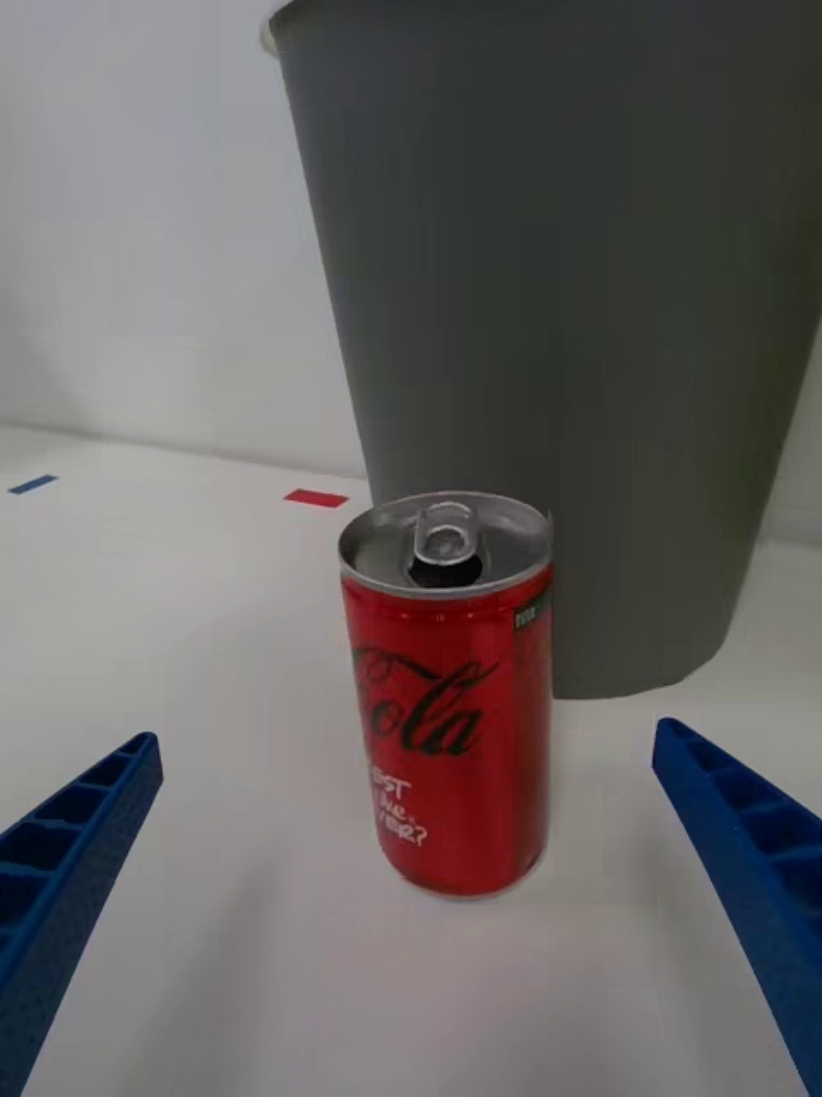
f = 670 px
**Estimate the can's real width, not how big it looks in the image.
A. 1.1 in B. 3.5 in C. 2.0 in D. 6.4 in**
C

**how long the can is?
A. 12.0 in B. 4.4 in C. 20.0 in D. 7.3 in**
B

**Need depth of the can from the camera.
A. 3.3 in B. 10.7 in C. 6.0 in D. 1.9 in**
C

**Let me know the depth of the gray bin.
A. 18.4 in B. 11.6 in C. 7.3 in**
C

